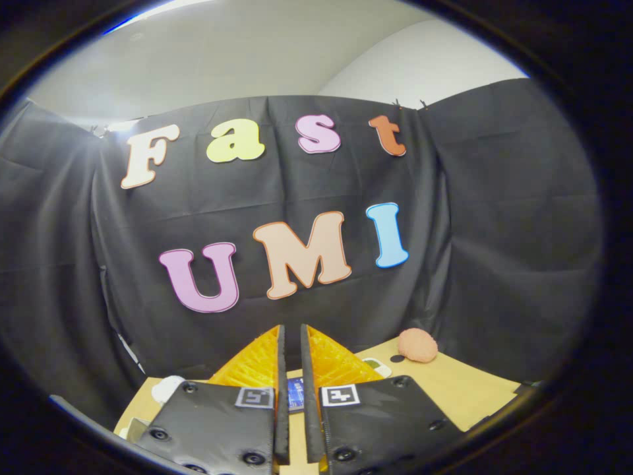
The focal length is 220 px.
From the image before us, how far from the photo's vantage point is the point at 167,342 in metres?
0.661

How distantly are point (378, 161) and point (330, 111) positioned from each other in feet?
1.422

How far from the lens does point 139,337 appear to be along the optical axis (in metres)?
0.603

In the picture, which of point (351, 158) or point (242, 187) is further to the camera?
point (351, 158)

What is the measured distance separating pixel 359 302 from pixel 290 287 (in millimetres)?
333

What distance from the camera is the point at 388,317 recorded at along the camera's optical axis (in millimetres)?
948

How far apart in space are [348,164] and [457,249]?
78.9cm

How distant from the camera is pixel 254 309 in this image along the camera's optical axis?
813 mm

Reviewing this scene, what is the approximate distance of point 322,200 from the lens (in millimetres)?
930

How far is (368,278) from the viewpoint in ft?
3.152

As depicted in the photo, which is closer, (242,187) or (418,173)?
(242,187)

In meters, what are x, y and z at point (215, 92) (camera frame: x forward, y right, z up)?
(1.650, -1.032, 1.865)

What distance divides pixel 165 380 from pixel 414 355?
92.7 centimetres

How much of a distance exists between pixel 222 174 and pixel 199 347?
0.858 meters

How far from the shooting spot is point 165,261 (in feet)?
2.305

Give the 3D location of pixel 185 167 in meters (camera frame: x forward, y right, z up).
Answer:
(0.745, -0.540, 0.349)

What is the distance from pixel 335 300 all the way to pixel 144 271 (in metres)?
0.829

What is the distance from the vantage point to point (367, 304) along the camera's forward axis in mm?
939

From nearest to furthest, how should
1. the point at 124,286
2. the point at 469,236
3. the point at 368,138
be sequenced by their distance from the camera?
the point at 124,286
the point at 469,236
the point at 368,138

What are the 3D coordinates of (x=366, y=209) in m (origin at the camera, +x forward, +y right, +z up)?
(0.996, 0.239, 0.152)

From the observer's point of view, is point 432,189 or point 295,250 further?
point 432,189

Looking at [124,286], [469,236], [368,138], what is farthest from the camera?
[368,138]

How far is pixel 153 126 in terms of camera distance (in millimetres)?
686
